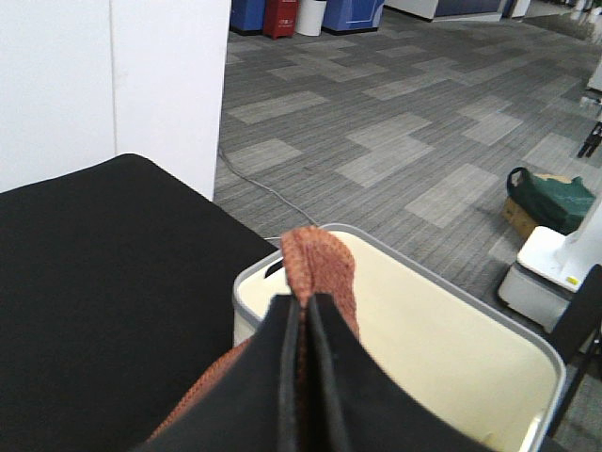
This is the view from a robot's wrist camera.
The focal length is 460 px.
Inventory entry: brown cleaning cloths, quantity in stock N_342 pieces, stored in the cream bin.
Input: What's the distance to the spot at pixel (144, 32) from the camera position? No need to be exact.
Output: 43 inches
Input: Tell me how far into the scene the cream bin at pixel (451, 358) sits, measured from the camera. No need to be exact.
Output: 26 inches
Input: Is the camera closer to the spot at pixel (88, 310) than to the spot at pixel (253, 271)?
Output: no
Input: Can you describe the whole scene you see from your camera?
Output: A brown cloth is bunched up at the dark gripper, in front of a cream bin next to a black surface. Behind them are a white panel and a floor of grey carpet tiles. A dark green item rests on something white at the right, and red and blue objects stand at the far end of the floor.
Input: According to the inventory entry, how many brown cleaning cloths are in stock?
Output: The entry lists N_342 pieces in stock.
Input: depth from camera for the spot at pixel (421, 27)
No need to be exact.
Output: 262 inches
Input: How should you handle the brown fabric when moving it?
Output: Pinch it firmly and lift slowly
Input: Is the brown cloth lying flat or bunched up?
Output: Bunched up
